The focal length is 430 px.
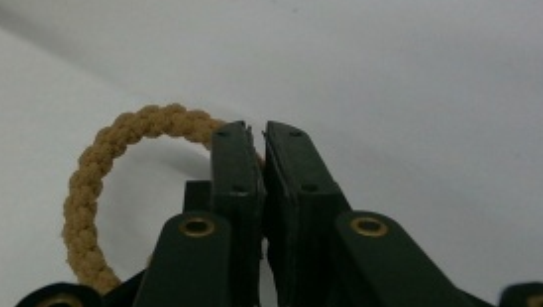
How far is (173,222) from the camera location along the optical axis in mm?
72

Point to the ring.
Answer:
[104, 167]

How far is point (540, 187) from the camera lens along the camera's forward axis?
0.135 m

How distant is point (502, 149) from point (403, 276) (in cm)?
9.5

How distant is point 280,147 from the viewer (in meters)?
0.094

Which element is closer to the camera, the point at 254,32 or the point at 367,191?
the point at 367,191

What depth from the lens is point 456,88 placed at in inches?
5.89

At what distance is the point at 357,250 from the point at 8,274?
0.105 meters

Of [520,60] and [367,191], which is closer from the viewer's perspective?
[367,191]

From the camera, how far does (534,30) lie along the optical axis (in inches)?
6.33

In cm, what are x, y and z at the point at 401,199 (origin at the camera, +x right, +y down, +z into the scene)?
(3.7, 1.3, 13.3)

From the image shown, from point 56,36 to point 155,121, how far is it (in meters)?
0.077

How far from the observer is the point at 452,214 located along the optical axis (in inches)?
5.16

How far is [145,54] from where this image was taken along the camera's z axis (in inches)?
6.06

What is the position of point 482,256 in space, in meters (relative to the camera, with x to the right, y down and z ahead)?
(0.057, 0.028, 0.126)

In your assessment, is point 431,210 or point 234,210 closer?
point 234,210

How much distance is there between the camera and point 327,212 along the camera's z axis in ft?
0.260
